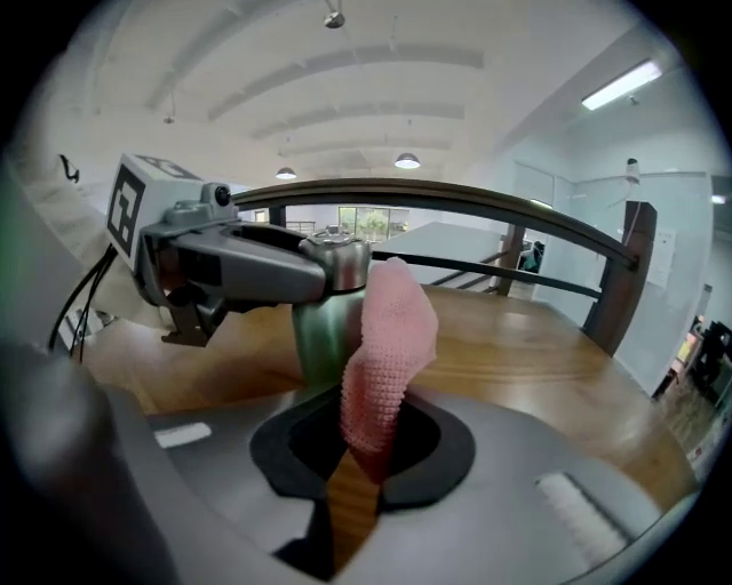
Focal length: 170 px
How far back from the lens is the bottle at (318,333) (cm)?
11.1 cm
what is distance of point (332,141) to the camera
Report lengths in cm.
421.1 cm
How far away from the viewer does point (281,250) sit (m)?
0.101 m
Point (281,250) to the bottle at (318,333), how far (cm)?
5.8 cm
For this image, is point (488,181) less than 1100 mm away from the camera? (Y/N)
N
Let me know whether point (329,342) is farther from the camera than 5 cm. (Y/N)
Y
